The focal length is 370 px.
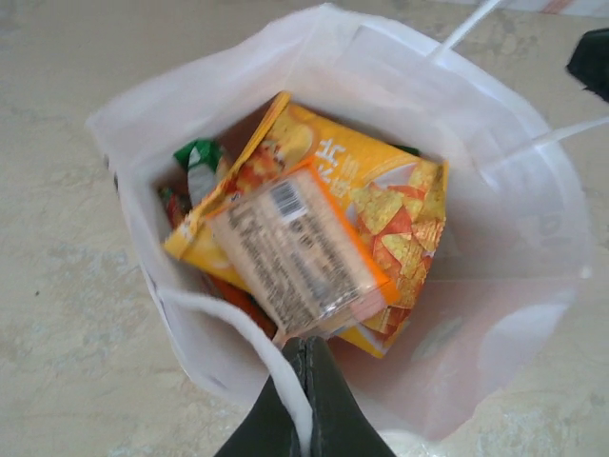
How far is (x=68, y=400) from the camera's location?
345 mm

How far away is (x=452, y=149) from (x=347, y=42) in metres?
0.094

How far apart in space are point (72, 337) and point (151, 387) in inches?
3.56

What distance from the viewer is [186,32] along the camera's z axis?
44.4 centimetres

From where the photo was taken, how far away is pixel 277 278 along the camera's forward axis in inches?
8.14

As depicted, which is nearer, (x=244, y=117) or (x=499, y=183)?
(x=499, y=183)

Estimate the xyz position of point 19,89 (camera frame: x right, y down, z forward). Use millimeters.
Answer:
(-296, -144, 387)

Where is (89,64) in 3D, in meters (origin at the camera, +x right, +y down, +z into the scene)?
(-0.235, -0.180, 0.409)

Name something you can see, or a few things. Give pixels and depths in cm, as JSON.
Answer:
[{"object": "yellow-orange chip packet", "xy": [389, 200], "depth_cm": 23.1}, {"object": "upright paper bag", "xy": [534, 237], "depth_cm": 22.7}, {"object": "green packet", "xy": [198, 158], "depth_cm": 24.7}]

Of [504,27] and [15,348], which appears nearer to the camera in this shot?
[15,348]

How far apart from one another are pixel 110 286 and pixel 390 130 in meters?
0.306

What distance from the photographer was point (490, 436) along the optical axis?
43.6 cm

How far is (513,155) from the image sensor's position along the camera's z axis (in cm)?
21.3

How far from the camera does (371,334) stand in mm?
222

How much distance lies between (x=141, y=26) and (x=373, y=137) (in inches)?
13.27

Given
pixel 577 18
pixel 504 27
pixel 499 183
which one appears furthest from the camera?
pixel 577 18

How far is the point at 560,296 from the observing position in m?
0.186

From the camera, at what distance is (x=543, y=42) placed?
0.581m
